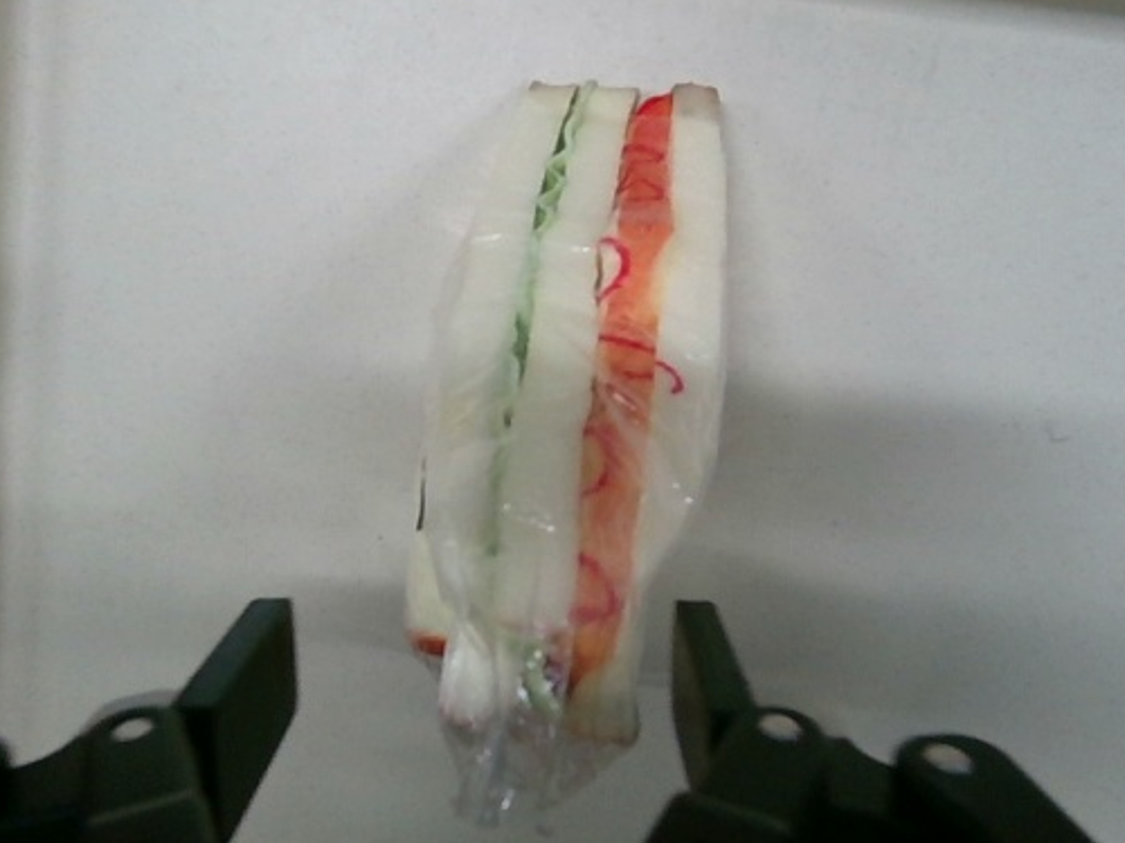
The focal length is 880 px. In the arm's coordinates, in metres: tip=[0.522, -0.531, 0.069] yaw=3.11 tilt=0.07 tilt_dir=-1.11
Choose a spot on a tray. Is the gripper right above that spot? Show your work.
Tray: pixel (950, 250)
Going straight down, the gripper lands at: (488, 630)
Gap right in the image ≈ 0.110 m
Gap up in the image ≈ 0.071 m
Image right, in the arm's axes = (cos(yaw), sin(yaw)) = (cos(3.11), sin(3.11)) = (-1.000, 0.032)
Image up, in the arm's axes = (-sin(yaw), cos(yaw)) = (-0.032, -1.000)
Move = gap right · image right + gap up · image up = 0.110 · (-1.000, 0.032) + 0.071 · (-0.032, -1.000) = (-0.112, -0.067) m
Goal = tip + move = (0.522, -0.531) + (-0.112, -0.067) = (0.410, -0.598) m
Length of the move = √((-0.112)² + (-0.067)²) = 0.131 m
Lined up (within 0.02 m)? 0.131 ≥ 0.02, so no
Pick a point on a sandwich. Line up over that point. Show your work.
Sandwich: pixel (579, 410)
Going straight down, the gripper lands at: (488, 630)
Gap right in the image ≈ 0.018 m
Gap up in the image ≈ 0.045 m
Image right, in the arm's axes = (cos(yaw), sin(yaw)) = (cos(3.11), sin(3.11)) = (-1.000, 0.032)
Image up, in the arm's axes = (-sin(yaw), cos(yaw)) = (-0.032, -1.000)
Move = gap right · image right + gap up · image up = 0.018 · (-1.000, 0.032) + 0.045 · (-0.032, -1.000) = (-0.019, -0.044) m
Goal = tip + move = (0.522, -0.531) + (-0.019, -0.044) = (0.503, -0.575) m
Length of the move = √((-0.019)² + (-0.044)²) = 0.048 m
Lined up before moving (within 0.02 m)? 0.048 ≥ 0.02, so no
